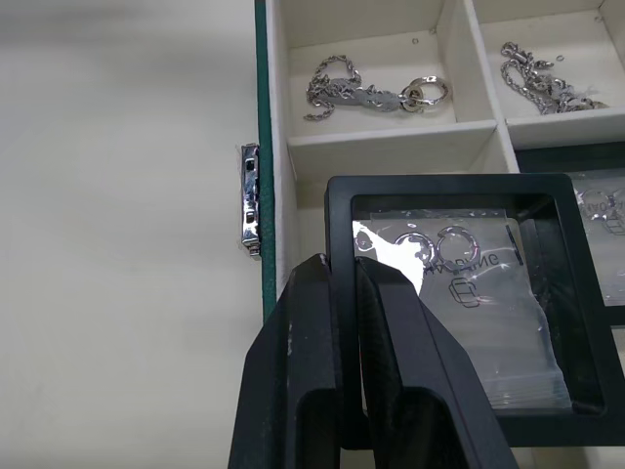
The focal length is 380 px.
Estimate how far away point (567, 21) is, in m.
0.18
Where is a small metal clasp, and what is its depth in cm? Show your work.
Position in the image: (250, 198)
Opposite edges: (250, 144), (250, 254)
Span in pixels = 254 − 144 = 110 px
Physical span ≈ 3.5 cm
Depth = focal length × physical span / span in pixels = 380 × 3.5 / 110 = 12.1 cm
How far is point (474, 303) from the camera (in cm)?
10.5
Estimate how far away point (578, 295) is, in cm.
9.4
